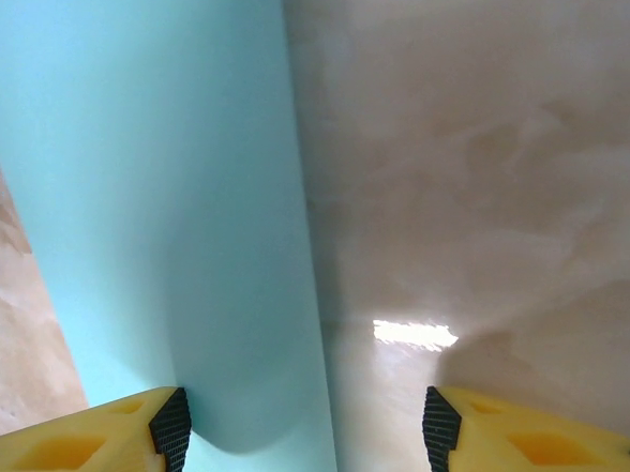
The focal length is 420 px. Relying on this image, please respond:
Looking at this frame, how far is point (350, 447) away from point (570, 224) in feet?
0.262

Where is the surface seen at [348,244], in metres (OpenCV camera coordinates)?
(0.007, 0.002, 0.095)

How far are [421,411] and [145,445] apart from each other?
0.062 meters

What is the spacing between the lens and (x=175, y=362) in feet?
0.328

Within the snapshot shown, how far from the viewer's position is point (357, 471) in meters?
0.115

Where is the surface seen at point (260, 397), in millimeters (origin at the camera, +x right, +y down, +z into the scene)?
(-13, 40, 102)

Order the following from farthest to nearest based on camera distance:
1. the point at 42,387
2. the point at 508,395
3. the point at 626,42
1. the point at 42,387
2. the point at 508,395
3. the point at 626,42

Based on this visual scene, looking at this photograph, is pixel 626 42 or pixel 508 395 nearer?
pixel 626 42

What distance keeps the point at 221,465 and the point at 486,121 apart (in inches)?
4.06

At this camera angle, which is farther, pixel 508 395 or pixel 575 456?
pixel 508 395

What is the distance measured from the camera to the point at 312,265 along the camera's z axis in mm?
100

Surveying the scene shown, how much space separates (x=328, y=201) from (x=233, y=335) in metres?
0.038

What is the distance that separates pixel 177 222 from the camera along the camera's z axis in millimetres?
92

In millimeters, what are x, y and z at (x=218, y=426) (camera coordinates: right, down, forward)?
(-25, 48, 104)

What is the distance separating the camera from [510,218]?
3.08 inches

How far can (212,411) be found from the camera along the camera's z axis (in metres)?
0.103

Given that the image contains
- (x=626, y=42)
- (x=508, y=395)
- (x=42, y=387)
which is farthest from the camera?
(x=42, y=387)

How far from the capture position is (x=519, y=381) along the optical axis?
0.087 metres

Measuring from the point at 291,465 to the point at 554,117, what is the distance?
10.0 cm

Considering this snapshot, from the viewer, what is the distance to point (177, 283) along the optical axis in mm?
96

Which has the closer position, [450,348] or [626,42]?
[626,42]

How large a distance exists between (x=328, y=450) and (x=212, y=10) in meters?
0.108

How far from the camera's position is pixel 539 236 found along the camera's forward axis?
7.7 centimetres
